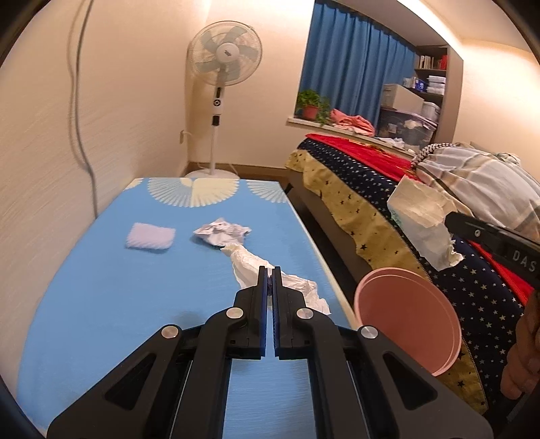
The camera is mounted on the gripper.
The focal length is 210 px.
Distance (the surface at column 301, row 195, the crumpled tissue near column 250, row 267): 98.1 cm.
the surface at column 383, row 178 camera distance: 53.9 cm.
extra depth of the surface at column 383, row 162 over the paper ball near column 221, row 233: 31.6 cm.
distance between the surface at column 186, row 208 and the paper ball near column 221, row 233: 14.8 cm.
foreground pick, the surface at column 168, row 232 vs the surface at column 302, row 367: The surface at column 302, row 367.
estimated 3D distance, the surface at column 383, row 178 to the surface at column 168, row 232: 57.0 cm.
